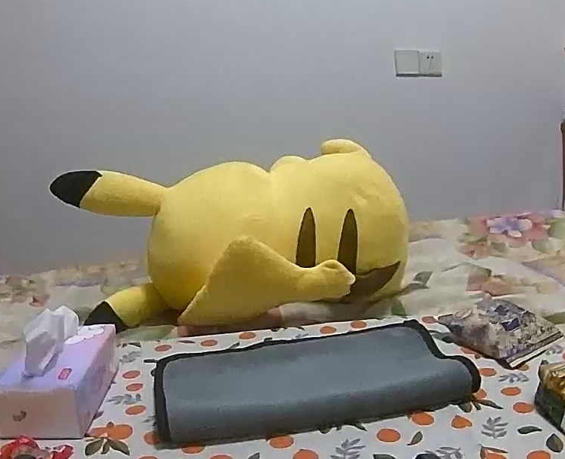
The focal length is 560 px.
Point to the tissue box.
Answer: (53,383)
